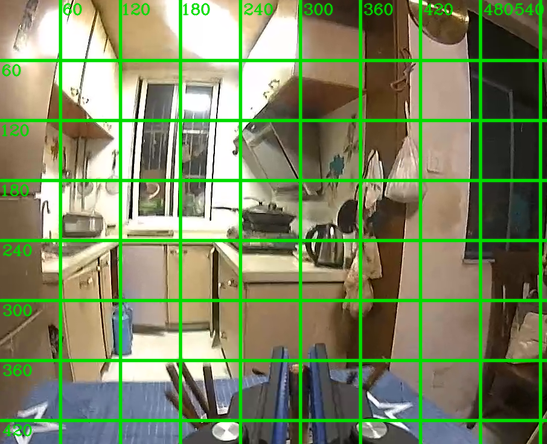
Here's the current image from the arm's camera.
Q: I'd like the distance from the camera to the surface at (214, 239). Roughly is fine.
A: About 2.9 meters
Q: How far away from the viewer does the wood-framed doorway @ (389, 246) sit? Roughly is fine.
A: About 1.4 meters
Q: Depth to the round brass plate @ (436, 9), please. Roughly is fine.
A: About 1.4 meters
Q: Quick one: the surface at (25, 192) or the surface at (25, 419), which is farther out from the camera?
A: The surface at (25, 192)
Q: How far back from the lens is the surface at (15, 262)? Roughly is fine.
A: About 0.8 meters
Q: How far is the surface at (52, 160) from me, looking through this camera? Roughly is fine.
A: About 2.4 meters
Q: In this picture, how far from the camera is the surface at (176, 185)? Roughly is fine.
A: About 3.4 meters
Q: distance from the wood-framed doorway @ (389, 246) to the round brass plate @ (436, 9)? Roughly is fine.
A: About 1.1 meters
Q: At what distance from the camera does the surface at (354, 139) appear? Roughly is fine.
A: About 1.8 meters
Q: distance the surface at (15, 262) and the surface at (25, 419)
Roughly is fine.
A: About 0.5 meters
